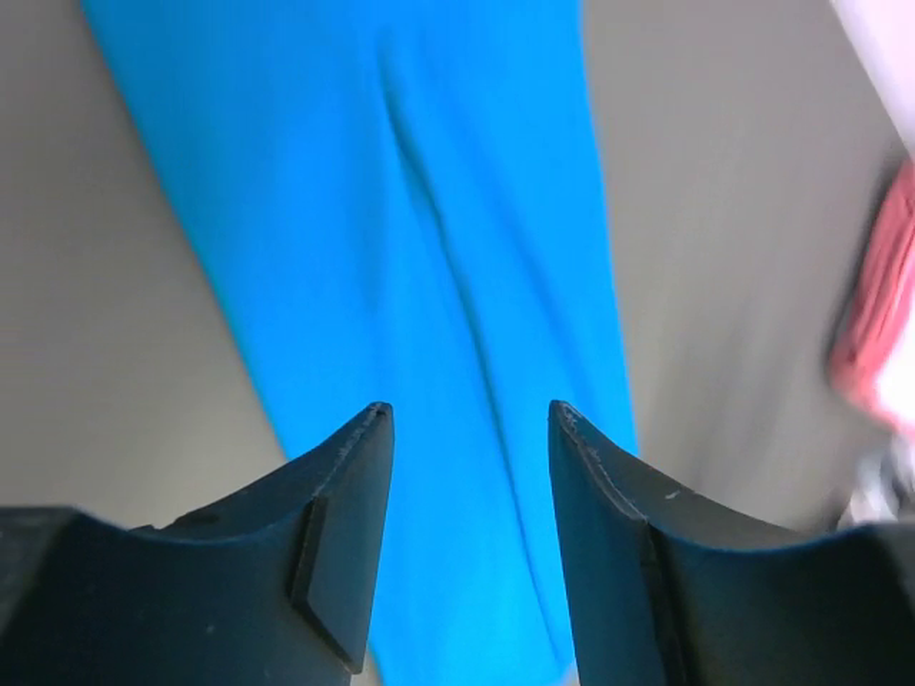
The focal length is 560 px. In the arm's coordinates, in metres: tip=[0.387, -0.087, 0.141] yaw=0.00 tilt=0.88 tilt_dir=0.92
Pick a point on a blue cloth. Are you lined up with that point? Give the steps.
Blue cloth: pixel (379, 172)
Spot straight below the gripper: (303, 338)
Gap right in the picture ≈ 0.040 m
Gap up in the picture ≈ 0.074 m
Picture right, in the arm's axes = (cos(yaw), sin(yaw)) = (cos(0.00), sin(0.00)) = (1.000, 0.000)
Picture up, in the arm's axes = (-sin(yaw), cos(yaw)) = (0.000, 1.000)
Move = gap right × picture right + gap up × picture up = 0.040 × (1.000, 0.000) + 0.074 × (0.000, 1.000) = (0.040, 0.074) m
New position = tip + move = (0.387, -0.087) + (0.040, 0.074) = (0.427, -0.013) m
Length of the move = √(0.040² + 0.074²) = 0.084 m
Lined up (within 0.02 m)? 0.084 ≥ 0.02, so no
